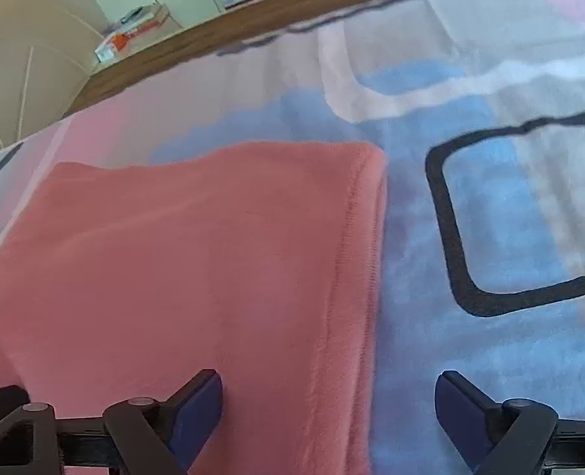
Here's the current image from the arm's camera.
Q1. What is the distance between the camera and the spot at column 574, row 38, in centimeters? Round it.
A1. About 26 cm

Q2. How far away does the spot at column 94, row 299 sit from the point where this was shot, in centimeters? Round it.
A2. About 19 cm

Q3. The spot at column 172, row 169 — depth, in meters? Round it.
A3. About 0.26 m

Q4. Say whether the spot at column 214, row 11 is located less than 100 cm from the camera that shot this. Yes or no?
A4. No

